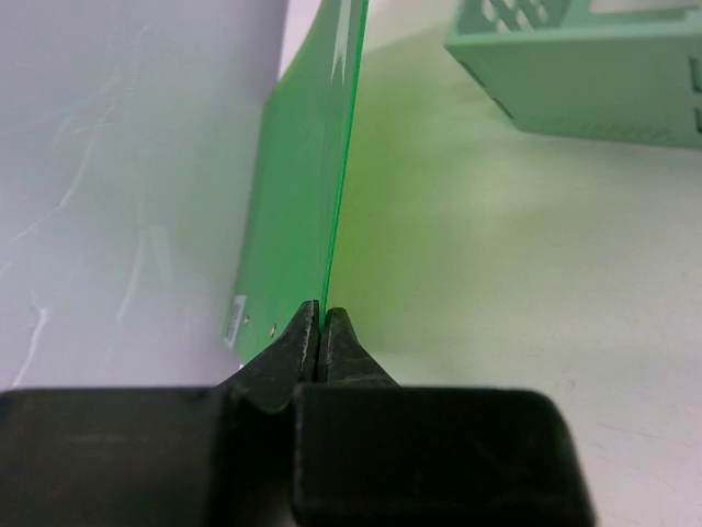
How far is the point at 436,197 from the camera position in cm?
26.0

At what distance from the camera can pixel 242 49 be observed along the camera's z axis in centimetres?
41.1

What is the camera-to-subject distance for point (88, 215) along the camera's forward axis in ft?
1.023

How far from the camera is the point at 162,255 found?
354 mm

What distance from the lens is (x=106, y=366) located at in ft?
1.054

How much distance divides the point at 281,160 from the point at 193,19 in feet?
0.528

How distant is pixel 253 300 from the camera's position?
0.336 meters

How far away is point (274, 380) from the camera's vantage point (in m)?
0.083

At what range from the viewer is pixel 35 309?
0.943ft

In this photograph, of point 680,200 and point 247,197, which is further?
point 247,197

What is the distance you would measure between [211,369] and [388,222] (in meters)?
0.220

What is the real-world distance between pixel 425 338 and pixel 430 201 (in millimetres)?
83

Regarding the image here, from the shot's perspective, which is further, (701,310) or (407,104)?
(407,104)

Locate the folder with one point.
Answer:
(307, 165)

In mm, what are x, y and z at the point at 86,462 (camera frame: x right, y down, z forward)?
(-19, 14, 31)

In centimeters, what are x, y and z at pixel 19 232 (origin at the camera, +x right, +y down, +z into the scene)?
(-21.3, -2.3, 28.0)

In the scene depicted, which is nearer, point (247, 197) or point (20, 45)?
point (20, 45)

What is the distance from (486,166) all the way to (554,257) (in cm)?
6.5
